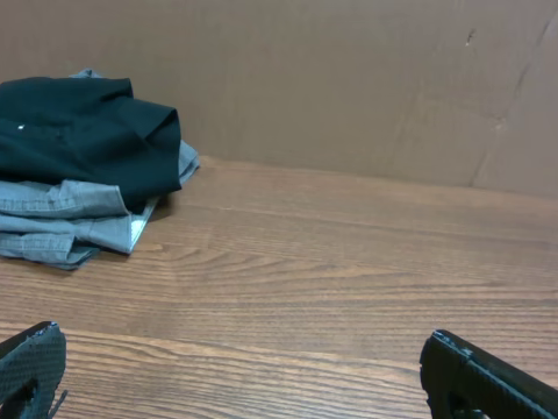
- What is the depth value of point x=221, y=206? I need it in m. Round it.
- Roughly 0.47 metres
- What's the camera's distance to the plain brown wall at pixel x=362, y=80? I need it in m. Round it.
- Roughly 0.55 metres
- Depth reading at point x=66, y=153? I need it in m. Round it.
- Roughly 0.36 metres
